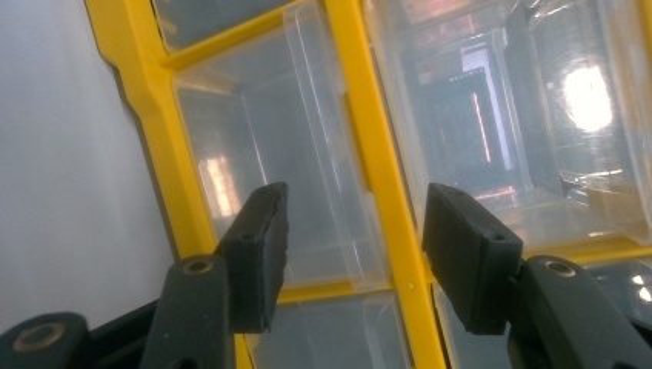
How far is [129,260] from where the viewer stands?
0.147 meters

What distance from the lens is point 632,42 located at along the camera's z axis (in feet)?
0.348

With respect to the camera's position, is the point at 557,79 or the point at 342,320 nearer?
the point at 557,79

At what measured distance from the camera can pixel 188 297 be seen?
0.059 m

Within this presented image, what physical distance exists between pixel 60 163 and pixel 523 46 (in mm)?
182

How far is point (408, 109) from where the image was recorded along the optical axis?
0.451 ft

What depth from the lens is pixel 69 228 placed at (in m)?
0.127

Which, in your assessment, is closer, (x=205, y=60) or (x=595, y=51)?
(x=595, y=51)

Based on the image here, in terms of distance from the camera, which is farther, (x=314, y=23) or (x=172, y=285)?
(x=314, y=23)

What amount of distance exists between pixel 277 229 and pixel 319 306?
0.082 metres

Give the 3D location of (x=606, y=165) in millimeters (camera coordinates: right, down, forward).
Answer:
(101, -7, 119)

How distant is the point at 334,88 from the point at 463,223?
0.257ft

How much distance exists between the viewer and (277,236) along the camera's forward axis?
0.286 feet

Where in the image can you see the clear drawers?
[538, 116]

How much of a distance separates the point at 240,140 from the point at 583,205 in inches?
5.67

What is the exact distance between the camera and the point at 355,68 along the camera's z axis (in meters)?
0.130

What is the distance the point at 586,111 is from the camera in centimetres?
11.9

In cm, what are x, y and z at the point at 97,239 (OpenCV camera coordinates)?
(-9.3, 2.2, 13.6)
